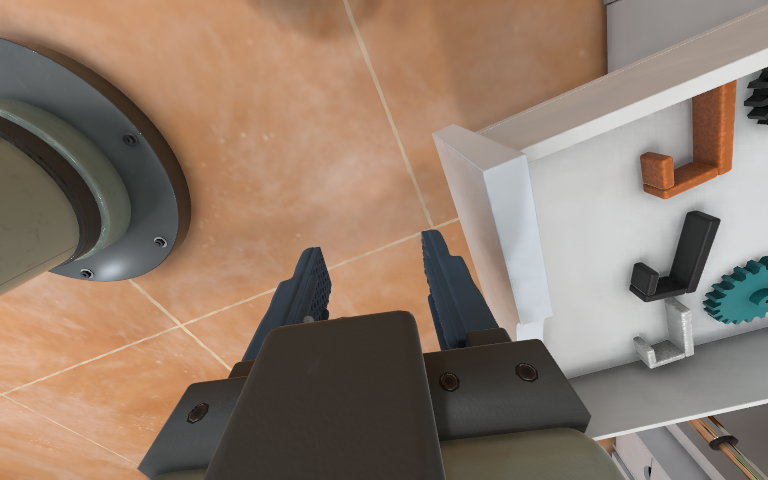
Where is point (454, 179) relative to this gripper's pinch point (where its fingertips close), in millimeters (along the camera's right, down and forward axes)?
(49, -48, 6)

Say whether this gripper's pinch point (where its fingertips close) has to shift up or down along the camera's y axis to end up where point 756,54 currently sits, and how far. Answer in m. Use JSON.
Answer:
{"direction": "up", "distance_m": 0.086}

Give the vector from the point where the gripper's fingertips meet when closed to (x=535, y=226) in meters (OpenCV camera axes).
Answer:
(0.066, -0.016, -0.050)

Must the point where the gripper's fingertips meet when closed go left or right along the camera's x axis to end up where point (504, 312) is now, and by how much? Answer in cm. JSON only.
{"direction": "right", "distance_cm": 8.2}

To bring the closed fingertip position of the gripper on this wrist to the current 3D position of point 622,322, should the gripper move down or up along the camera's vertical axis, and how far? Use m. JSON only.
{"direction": "down", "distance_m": 0.069}

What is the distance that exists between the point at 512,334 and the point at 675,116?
0.572 feet

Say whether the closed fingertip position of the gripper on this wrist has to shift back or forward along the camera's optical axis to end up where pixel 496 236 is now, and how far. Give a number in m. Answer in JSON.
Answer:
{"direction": "back", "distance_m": 0.045}

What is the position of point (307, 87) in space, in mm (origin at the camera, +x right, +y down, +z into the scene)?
(-141, -282, 497)

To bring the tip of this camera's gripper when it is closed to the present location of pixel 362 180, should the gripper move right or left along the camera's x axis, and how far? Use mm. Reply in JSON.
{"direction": "left", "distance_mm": 41}

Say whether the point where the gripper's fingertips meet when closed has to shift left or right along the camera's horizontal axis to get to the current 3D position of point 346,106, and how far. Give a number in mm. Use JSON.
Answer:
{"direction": "left", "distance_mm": 66}

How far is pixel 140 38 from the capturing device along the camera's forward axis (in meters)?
0.456

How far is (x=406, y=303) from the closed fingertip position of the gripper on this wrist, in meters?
0.628

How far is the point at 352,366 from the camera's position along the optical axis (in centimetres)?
4.5

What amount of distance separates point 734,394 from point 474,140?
13.63 inches

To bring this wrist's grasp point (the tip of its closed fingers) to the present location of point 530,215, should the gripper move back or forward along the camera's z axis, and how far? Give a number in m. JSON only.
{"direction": "back", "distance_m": 0.053}

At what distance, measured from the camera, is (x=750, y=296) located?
237 millimetres

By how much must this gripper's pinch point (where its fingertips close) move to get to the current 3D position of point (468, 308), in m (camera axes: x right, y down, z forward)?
(0.035, 0.013, -0.064)

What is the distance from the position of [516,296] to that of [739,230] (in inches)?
9.53

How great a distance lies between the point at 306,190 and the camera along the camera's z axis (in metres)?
0.592

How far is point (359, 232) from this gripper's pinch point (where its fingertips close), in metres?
0.492
